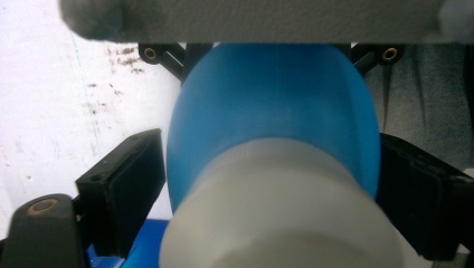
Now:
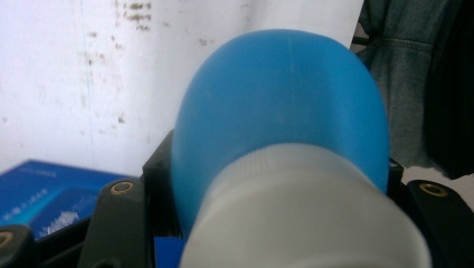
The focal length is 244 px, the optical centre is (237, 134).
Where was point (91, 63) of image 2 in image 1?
[94, 112]
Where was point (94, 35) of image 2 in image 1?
[93, 85]
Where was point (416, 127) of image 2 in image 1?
[463, 125]
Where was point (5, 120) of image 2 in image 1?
[29, 177]
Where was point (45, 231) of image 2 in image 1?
out of view
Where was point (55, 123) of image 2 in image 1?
[71, 174]
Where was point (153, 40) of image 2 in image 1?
[149, 81]
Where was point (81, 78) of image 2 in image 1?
[88, 129]
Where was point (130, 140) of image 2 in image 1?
hidden
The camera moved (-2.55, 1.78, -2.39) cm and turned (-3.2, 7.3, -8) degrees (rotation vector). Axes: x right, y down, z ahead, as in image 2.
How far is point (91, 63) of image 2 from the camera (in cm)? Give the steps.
Same point in image 1: (94, 112)
Lens distortion: small
Without the rotation = (94, 112) rotated by (3.2, -7.3, 8) degrees = (53, 72)
Disparity in x = 53 - 91 = -38 px
Pixels from centre = 53 - 237 = -184 px
Depth = (focal length * move right - pixels from centre * move ahead) / disparity = (244 * (-2.55) - (-184) * (-2.39)) / (-38) = (-622.2 - 439.76) / (-38) = -1061.96 / (-38) = 27.9 cm
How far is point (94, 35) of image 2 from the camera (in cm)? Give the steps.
Same point in image 1: (93, 85)
Lens distortion: small
Without the rotation = (93, 85) rotated by (3.2, -7.3, 8) degrees = (55, 42)
Disparity in x = 55 - 94 = -39 px
Pixels from centre = 55 - 237 = -182 px
Depth = (focal length * move right - pixels from centre * move ahead) / disparity = (244 * (-2.55) - (-182) * (-2.39)) / (-39) = (-622.2 - 434.98) / (-39) = -1057.18 / (-39) = 27.1 cm
